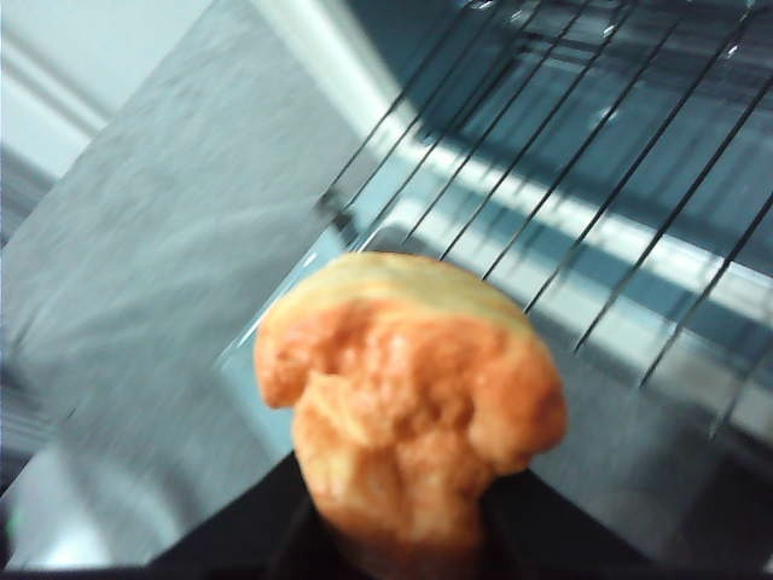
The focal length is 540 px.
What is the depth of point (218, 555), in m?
0.07
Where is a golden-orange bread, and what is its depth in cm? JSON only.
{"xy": [419, 381], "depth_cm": 7.4}
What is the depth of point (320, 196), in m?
0.41
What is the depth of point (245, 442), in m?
0.34
